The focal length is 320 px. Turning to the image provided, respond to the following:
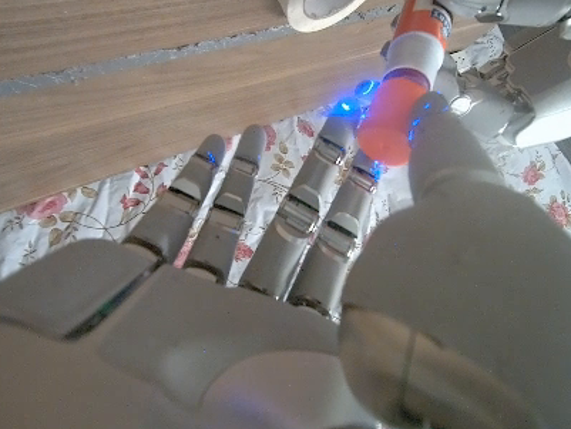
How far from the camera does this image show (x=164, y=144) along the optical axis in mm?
487

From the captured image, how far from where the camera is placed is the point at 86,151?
0.394 m

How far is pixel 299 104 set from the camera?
61.3 cm

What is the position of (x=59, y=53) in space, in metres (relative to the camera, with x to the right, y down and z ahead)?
(-0.175, -0.115, 0.243)

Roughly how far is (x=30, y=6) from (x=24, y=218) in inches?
13.81

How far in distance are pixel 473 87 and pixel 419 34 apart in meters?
0.077

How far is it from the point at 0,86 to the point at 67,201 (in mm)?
267

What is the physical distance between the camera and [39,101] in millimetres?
280

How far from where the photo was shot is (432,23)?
6.08 inches

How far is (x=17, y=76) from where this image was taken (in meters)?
0.244

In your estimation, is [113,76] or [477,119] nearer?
[477,119]

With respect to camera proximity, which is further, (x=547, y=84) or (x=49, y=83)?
(x=49, y=83)

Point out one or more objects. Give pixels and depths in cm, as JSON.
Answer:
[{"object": "stick", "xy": [425, 24], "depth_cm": 15.4}, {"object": "cap", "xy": [392, 116], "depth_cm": 12.3}]

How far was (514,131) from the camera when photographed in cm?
20.8

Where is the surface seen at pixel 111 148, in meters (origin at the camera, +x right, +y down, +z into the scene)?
(-0.231, -0.080, 0.419)

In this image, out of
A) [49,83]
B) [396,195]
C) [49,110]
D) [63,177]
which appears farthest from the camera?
[396,195]

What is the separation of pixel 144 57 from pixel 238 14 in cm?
9.5

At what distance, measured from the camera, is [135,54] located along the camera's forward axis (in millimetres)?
285
